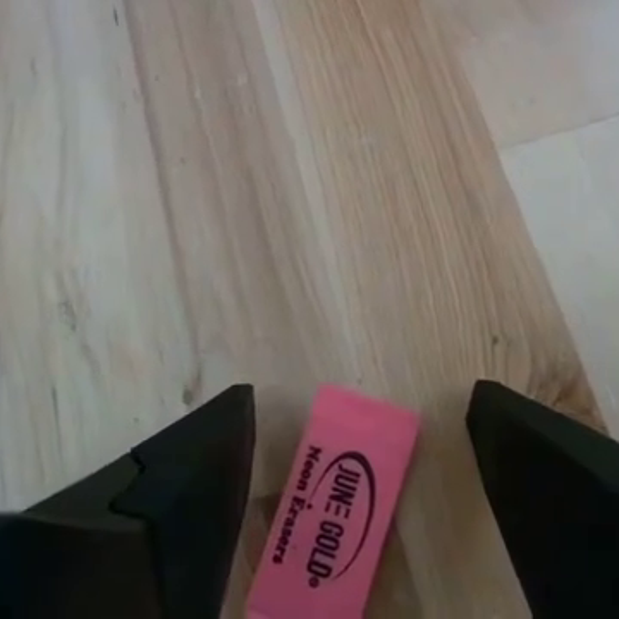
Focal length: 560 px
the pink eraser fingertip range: 2.0cm
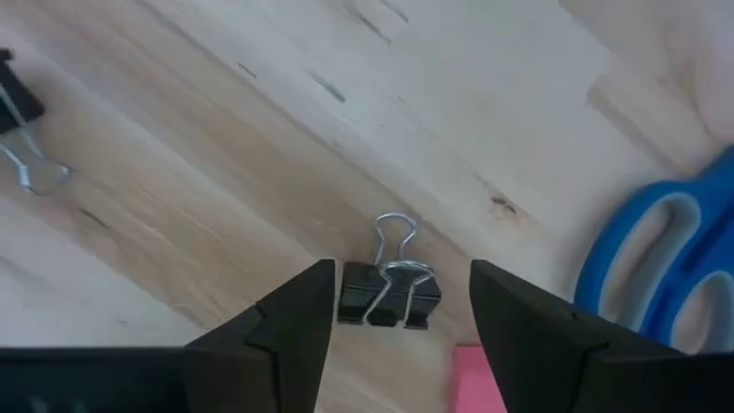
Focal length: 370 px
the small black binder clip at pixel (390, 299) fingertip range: 1.8cm
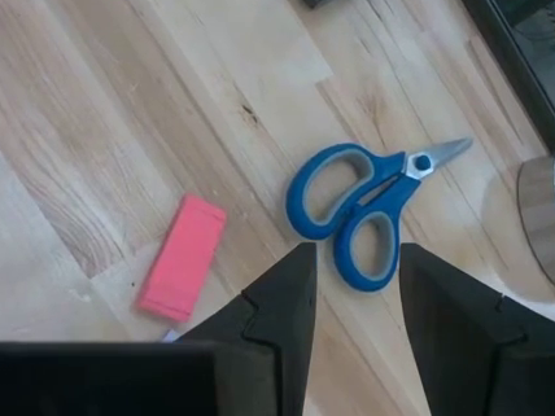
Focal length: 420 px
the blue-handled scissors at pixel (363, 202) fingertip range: 12.4cm
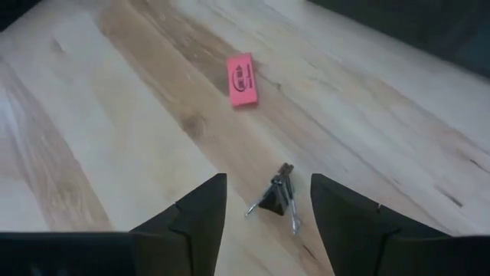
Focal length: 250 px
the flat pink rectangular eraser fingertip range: 11.1cm
